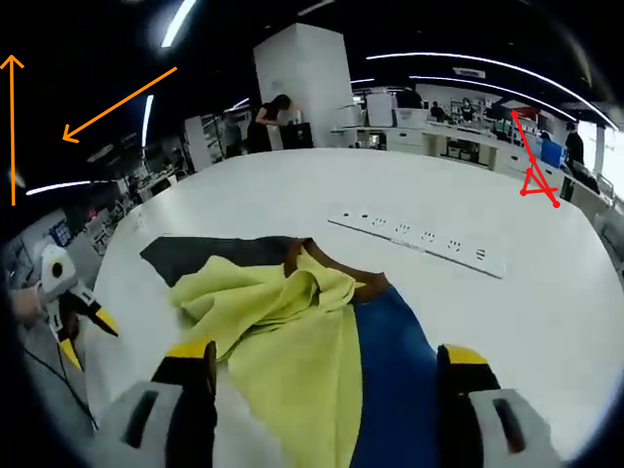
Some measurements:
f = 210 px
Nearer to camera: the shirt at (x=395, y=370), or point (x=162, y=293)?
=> shirt at (x=395, y=370)
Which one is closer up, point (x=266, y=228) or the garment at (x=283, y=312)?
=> garment at (x=283, y=312)
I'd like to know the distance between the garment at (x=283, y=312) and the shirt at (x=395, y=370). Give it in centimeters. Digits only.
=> 11
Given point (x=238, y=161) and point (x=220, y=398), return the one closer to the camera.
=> point (x=220, y=398)
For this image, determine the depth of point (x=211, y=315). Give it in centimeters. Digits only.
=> 16
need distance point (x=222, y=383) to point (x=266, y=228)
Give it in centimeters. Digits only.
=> 28
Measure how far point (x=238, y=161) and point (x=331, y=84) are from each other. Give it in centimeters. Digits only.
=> 202
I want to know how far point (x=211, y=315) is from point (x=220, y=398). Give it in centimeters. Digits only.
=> 8
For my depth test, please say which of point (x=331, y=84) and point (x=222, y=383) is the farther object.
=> point (x=331, y=84)
